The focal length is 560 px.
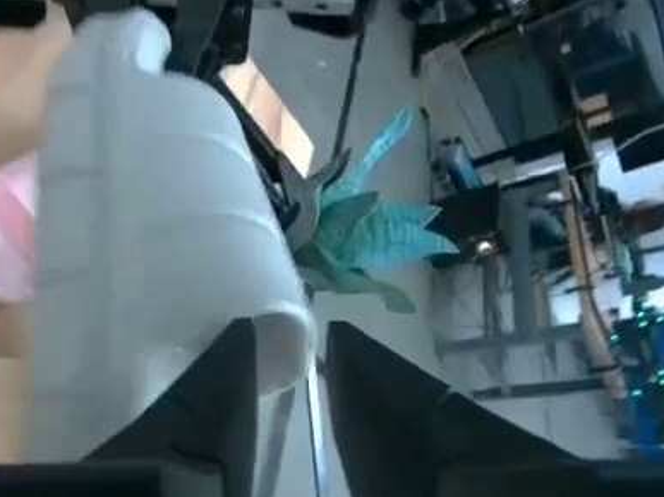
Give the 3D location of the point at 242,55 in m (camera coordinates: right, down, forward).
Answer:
(-0.042, -0.090, 0.258)

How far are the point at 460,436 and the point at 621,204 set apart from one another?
4.429m

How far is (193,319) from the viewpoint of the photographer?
0.118 metres

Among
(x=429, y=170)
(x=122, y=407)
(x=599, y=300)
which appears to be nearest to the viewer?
(x=122, y=407)

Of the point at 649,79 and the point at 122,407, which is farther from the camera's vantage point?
the point at 649,79

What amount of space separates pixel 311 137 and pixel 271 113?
83.51 inches

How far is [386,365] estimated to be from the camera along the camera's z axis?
0.287ft

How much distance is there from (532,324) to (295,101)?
5.969 ft

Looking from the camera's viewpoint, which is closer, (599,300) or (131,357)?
(131,357)

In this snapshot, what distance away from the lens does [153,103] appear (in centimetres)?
15.6

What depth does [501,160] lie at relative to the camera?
475.2 centimetres

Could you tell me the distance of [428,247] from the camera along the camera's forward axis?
53.6 centimetres

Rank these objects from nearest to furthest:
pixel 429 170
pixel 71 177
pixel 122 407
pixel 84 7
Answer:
pixel 122 407 → pixel 71 177 → pixel 84 7 → pixel 429 170

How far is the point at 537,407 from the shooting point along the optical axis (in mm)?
4706

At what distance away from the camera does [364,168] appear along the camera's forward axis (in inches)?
19.70

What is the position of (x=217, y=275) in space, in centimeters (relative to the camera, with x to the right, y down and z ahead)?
(-2.6, 0.6, 12.4)

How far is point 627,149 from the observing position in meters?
4.089

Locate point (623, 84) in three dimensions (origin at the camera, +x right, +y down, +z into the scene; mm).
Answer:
(2187, -1246, 4579)

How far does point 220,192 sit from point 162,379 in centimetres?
5.1

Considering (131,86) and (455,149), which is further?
(455,149)

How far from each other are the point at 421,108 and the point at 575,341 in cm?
207.6

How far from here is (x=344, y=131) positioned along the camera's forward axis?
317.1 centimetres

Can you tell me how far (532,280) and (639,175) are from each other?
1.447 m
